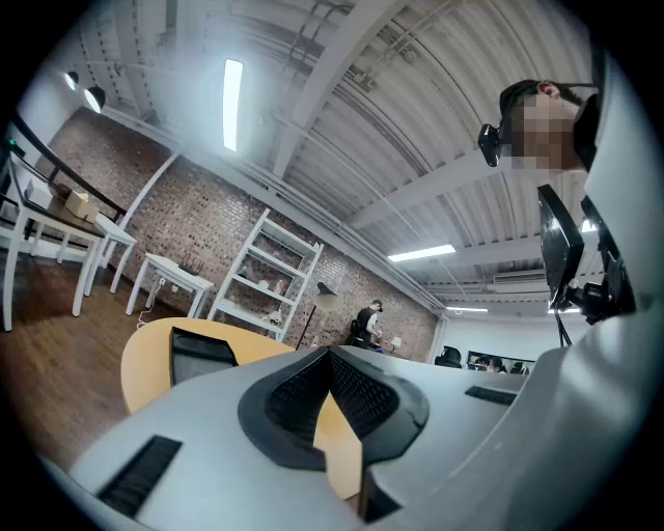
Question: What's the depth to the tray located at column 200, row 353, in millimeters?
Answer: 379 mm

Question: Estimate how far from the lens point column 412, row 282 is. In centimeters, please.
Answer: 387.6 cm

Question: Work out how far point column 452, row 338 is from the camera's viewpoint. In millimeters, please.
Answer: 4090 mm

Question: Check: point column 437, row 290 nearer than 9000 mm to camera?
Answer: Yes

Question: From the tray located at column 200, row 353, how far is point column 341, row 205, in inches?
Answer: 114.9 in

